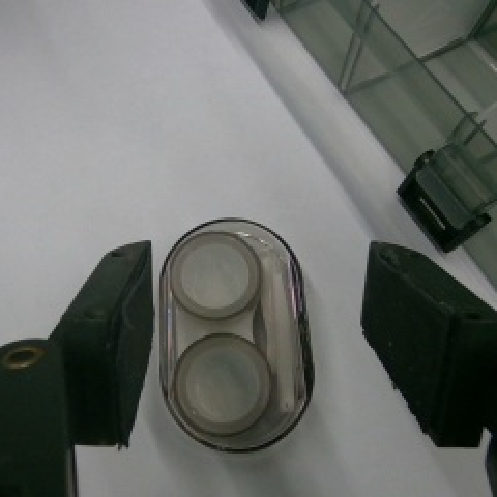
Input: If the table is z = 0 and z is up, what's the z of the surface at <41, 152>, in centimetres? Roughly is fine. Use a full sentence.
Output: Relative to the table, the height of the surface at <41, 152> is 0 cm.
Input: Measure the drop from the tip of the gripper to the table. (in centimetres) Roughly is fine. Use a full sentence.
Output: The tool tip's height over the table is 3 cm.
